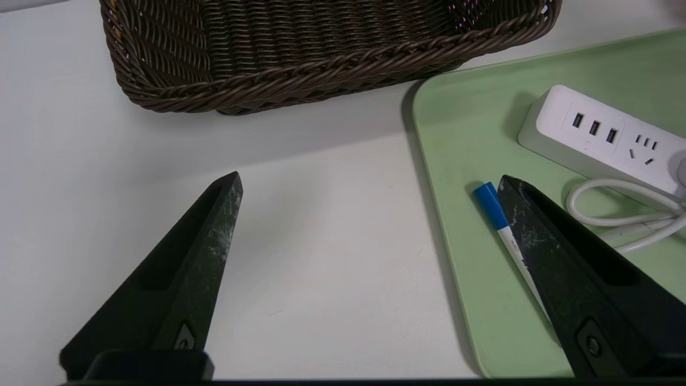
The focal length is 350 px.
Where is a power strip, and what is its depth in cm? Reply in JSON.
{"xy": [601, 142], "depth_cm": 27.1}
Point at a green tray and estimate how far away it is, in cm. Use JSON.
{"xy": [472, 102], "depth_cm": 31.5}
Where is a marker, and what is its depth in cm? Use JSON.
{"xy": [486, 196], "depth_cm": 28.2}
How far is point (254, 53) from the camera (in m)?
0.319
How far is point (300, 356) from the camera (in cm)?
27.6
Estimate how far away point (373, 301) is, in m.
0.283
